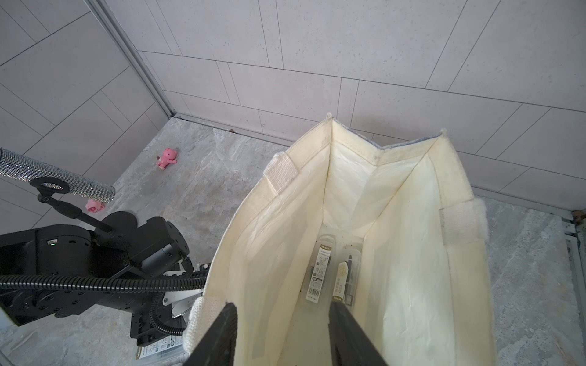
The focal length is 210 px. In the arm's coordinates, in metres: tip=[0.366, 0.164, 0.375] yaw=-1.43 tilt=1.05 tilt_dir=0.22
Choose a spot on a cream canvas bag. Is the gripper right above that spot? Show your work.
Cream canvas bag: pixel (412, 222)
Where the gripper would land: (308, 333)
Error right in the picture: about 0.139 m
Error up in the picture: about 0.104 m
Picture right, in the arm's axes = (cos(yaw), sin(yaw)) = (cos(-1.43), sin(-1.43)) = (0.140, -0.990)
Picture up, in the arm's axes = (-sin(yaw), cos(yaw)) = (0.990, 0.140)
Move = error right * picture right + error up * picture up = 0.139 * (0.140, -0.990) + 0.104 * (0.990, 0.140) = (0.122, -0.123) m
Goal = tip + move = (0.366, 0.164) + (0.122, -0.123) = (0.488, 0.041) m
Distance to move = sqrt(0.122^2 + (-0.123)^2) = 0.173 m
Lined up (within 0.02 m)? 0.173 >= 0.02, so no
